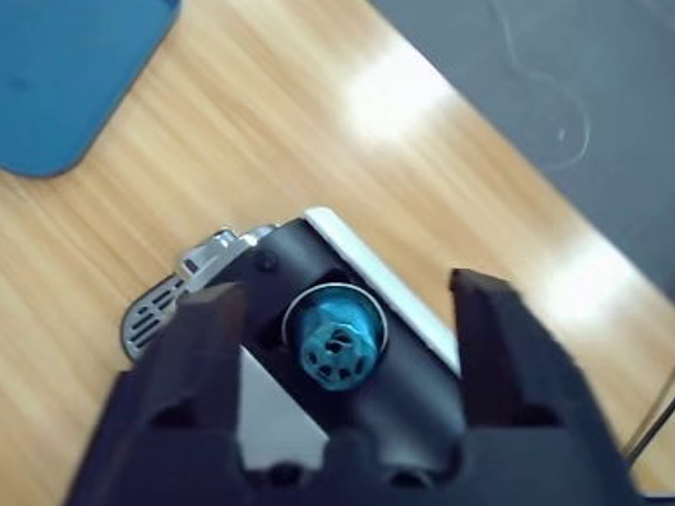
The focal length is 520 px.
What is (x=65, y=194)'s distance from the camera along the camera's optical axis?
0.397m

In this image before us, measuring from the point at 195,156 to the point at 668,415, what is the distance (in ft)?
1.530

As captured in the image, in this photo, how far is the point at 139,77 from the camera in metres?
0.458

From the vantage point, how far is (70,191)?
1.310 ft

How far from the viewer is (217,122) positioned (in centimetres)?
45.9

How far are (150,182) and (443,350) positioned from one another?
315 millimetres

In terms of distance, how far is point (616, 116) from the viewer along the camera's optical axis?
180.0cm

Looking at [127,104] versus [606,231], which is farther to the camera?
[606,231]

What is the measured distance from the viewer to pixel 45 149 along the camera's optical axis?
40.6 cm

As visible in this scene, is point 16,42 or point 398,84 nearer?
point 16,42

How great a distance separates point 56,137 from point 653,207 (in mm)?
1754

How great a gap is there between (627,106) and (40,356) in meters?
2.007

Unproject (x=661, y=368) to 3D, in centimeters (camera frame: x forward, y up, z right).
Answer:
(46.7, -10.7, 30.3)

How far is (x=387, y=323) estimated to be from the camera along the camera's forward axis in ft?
0.580

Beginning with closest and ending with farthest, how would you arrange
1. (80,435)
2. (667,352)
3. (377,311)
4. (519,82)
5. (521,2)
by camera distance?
(377,311) < (80,435) < (667,352) < (519,82) < (521,2)

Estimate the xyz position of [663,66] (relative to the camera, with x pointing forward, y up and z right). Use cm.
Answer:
(200.2, 70.1, 123.1)

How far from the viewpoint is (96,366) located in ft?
1.148

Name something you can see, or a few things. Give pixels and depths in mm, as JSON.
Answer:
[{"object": "teal capsule", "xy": [335, 337], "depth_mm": 160}]
